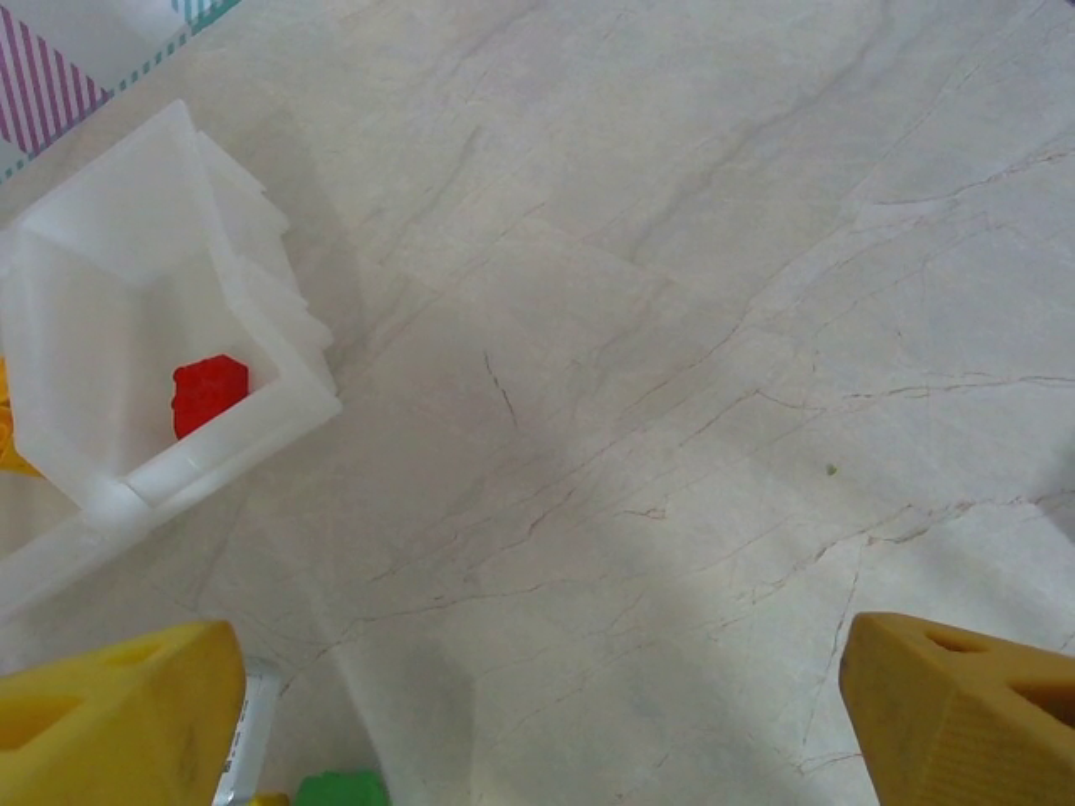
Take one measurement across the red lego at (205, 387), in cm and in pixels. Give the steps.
True span: about 3.9 cm
Edge pixels: (174, 407), (240, 365)
Span in the image = sqrt((240 - 174)^2 + (407 - 365)^2) = 78 px
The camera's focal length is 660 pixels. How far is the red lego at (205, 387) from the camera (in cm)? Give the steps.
Distance from the camera = focal length * true span / span in the image = 660 * 3.9 / 78 = 33.0 cm
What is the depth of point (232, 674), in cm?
9.1
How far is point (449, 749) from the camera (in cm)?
26.8
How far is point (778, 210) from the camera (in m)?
0.291
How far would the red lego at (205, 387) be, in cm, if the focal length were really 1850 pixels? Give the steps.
Distance from the camera = focal length * true span / span in the image = 1850 * 3.9 / 78 = 92.5 cm
